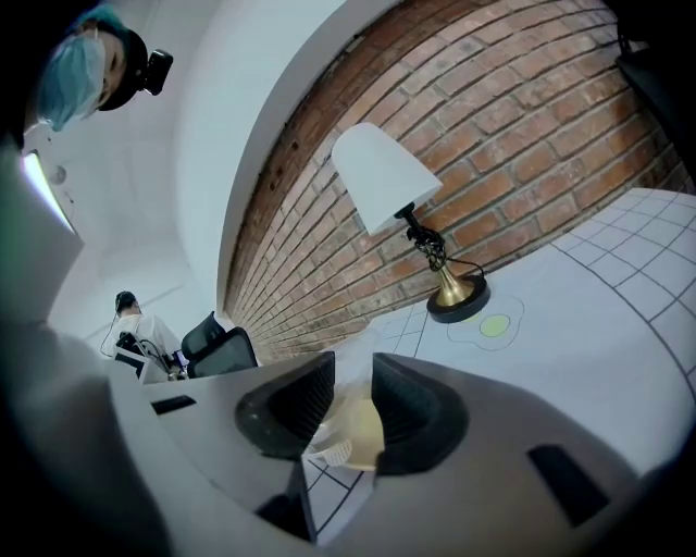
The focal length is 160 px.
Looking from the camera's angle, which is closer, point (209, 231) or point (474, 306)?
point (474, 306)

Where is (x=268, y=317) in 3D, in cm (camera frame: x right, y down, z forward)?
(-60.4, 29.9, 110.9)

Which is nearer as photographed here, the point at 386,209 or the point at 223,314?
the point at 386,209

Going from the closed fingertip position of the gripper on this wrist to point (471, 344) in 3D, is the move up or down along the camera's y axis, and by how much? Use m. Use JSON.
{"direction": "down", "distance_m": 0.046}

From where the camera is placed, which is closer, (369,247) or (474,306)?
(474,306)

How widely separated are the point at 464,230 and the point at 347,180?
0.274 metres

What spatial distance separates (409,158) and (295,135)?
1.469ft

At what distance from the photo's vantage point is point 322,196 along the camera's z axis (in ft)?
1.579

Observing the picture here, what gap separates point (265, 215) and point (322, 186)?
0.360m

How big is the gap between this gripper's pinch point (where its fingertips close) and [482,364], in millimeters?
187

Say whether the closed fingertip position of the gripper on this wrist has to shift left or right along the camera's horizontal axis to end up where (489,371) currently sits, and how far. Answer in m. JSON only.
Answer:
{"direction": "right", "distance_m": 0.170}

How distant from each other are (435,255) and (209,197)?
40.01 inches

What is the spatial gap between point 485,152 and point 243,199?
0.831m

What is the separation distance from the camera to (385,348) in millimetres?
333

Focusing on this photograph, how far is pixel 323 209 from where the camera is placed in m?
0.498

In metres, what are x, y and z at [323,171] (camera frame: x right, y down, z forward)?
(-0.082, -0.316, 0.443)

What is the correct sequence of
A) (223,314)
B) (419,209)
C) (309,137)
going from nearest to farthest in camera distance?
1. (419,209)
2. (309,137)
3. (223,314)

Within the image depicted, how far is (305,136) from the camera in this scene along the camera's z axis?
0.420 metres

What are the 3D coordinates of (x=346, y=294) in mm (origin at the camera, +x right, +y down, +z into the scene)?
(-16, 65, 587)

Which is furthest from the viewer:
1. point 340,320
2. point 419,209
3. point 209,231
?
point 209,231

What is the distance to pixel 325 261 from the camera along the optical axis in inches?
22.87

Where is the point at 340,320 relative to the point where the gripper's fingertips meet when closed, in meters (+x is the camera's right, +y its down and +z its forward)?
(-0.034, 0.129, 0.558)

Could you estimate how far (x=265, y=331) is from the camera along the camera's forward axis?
4.245 feet

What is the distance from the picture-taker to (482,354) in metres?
0.171

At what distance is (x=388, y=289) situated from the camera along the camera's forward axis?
0.485 metres

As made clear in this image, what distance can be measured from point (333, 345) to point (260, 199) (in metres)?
0.769

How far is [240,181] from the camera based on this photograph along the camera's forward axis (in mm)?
502
